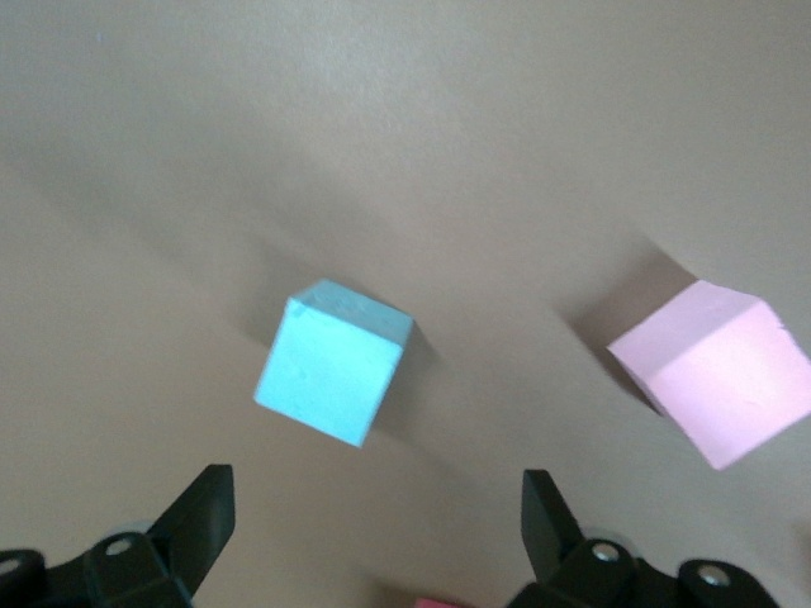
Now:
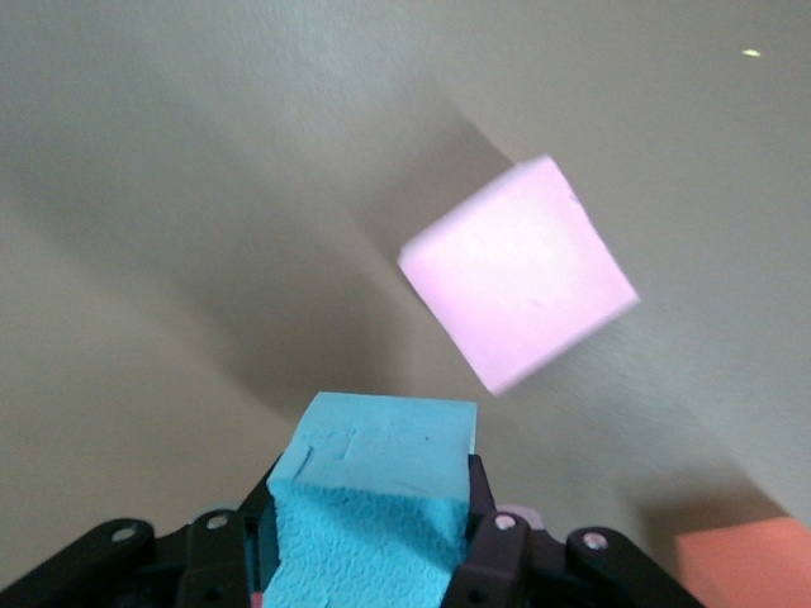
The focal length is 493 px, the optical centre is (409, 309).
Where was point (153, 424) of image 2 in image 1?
[405, 487]
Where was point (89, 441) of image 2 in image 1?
[353, 501]
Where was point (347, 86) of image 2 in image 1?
[565, 228]
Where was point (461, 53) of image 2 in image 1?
[656, 198]
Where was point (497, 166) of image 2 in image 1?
[685, 280]
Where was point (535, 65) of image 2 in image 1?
[716, 202]
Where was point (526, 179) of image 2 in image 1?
[745, 316]
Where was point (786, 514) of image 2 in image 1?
out of view
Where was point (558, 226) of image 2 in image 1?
[770, 348]
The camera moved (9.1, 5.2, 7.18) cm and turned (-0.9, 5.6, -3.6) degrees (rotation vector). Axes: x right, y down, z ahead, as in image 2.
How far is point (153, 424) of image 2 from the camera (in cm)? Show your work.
In image 1: (405, 487)
Lens distortion: small
Without the rotation = (405, 487) rotated by (0.9, -5.6, 3.6) degrees = (346, 477)
Parallax in x = 346 - 153 = 193 px
Pixels from centre = 346 - 409 = -63 px
Depth = (focal length · move right - pixels from centre · move ahead) / parallax = (493 · 9.1 - (-63) · 7.18) / 193 = (4486.3 - (-452.34)) / 193 = 4938.64 / 193 = 25.6 cm
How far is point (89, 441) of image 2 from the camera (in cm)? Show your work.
In image 1: (353, 501)
Lens distortion: small
Without the rotation = (353, 501) rotated by (0.9, -5.6, 3.6) degrees = (292, 490)
Parallax in x = 292 - 89 = 203 px
Pixels from centre = 292 - 409 = -117 px
Depth = (focal length · move right - pixels from centre · move ahead) / parallax = (493 · 9.1 - (-117) · 7.18) / 203 = (4486.3 - (-840.06)) / 203 = 5326.36 / 203 = 26.2 cm
